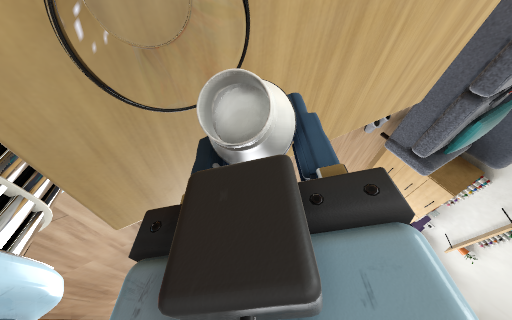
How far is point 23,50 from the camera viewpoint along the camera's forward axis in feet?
0.434

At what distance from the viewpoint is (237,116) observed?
0.092 m

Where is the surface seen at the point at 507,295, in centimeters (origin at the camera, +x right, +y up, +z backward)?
(287.6, -154.9, -228.8)

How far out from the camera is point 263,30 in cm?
20.4

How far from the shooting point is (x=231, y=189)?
0.052 metres

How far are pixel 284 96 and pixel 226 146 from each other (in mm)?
41

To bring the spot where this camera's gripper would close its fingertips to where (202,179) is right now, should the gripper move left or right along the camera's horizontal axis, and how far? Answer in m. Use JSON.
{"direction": "left", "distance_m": 0.017}

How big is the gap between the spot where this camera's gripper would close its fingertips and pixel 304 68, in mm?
157

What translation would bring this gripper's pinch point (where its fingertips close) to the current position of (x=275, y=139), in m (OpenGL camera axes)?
(0.007, -0.023, 0.068)

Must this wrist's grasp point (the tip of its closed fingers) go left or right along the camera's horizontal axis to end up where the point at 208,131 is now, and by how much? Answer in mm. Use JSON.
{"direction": "left", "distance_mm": 19}

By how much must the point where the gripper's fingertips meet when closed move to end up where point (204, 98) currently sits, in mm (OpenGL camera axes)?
(-21, -10, 81)

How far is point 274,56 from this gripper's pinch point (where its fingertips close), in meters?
0.118

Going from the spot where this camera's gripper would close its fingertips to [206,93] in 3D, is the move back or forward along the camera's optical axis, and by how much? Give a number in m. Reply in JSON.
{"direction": "back", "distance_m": 0.081}

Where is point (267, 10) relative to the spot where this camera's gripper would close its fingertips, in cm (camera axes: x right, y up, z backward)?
(0.9, 11.1, -3.7)

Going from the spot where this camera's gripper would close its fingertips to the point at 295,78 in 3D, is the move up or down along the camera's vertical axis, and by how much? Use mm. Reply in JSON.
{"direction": "up", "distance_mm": 78}

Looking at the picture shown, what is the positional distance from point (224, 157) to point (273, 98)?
4.0cm

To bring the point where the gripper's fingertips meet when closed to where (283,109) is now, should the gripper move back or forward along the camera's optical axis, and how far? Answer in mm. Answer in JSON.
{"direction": "back", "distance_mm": 68}

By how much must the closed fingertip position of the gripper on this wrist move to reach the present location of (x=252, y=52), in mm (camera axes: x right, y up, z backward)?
(-6, 83, -59)

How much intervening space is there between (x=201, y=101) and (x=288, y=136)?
43 mm

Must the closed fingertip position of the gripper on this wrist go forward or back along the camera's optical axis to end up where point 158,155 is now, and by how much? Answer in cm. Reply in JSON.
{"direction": "forward", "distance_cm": 9.3}
